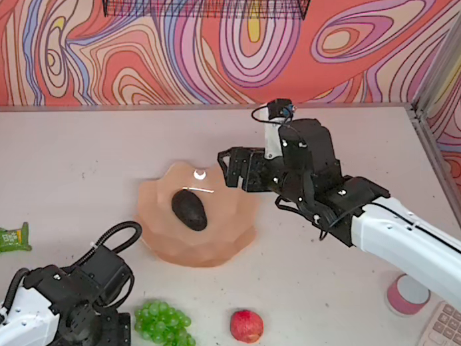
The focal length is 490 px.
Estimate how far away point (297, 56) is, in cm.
117.5
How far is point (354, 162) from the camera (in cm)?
113.4
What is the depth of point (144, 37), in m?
1.127
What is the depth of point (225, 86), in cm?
124.6
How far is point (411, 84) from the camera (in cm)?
125.5
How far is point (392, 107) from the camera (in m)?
1.282
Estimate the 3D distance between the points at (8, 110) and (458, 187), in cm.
112.9
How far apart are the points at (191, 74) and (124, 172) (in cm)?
30.5
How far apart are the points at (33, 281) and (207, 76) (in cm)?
76.6
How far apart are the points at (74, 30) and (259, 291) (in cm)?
69.1
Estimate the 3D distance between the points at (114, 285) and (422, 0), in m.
0.904
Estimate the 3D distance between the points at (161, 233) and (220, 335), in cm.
23.5
